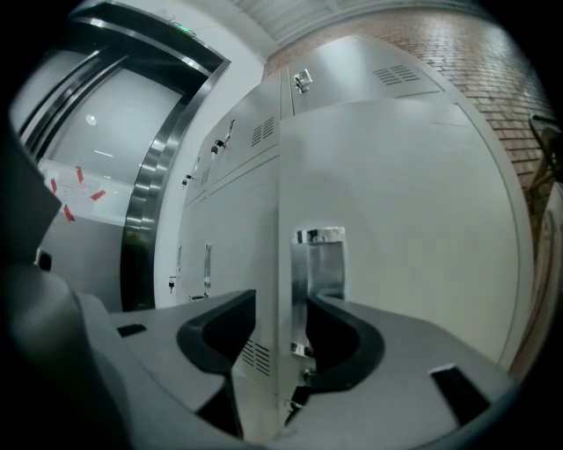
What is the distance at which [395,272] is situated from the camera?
0.313ft

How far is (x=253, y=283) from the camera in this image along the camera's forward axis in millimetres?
195

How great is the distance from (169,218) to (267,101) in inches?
24.56

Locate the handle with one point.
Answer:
(318,264)

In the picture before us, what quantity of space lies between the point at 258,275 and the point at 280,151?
20.8 centimetres

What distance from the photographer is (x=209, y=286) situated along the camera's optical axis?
0.904 feet

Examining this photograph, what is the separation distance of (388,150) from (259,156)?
21.7 centimetres

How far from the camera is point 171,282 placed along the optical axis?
1.361 feet

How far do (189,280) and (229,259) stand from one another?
260mm

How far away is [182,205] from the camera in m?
0.568

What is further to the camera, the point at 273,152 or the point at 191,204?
the point at 191,204

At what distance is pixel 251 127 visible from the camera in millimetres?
305

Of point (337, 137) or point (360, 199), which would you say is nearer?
point (360, 199)

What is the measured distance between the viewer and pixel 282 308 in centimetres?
15.7

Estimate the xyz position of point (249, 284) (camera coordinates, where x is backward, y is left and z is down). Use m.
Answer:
(-0.200, 0.051, 0.101)

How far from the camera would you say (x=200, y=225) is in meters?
0.367

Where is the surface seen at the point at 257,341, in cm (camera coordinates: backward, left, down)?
(-16.8, 3.8, 19.3)

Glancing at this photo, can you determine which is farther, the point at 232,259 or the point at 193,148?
the point at 193,148
